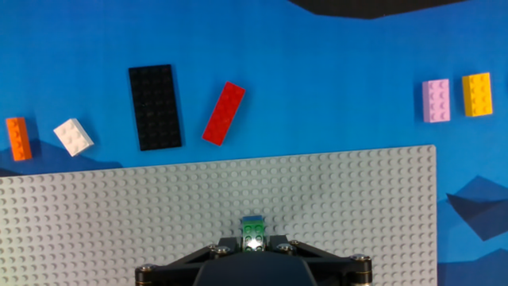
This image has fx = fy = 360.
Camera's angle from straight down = 5 deg
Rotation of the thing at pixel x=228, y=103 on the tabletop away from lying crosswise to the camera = 66 deg
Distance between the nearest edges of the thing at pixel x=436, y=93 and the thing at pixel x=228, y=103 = 138 millimeters
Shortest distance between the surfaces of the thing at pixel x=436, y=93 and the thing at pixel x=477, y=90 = 15 millimeters
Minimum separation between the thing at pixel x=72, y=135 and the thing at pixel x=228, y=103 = 83 millimeters
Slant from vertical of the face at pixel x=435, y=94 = 87 deg
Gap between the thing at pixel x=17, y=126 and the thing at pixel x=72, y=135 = 23 millimeters
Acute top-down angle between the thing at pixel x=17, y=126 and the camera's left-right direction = 81 deg
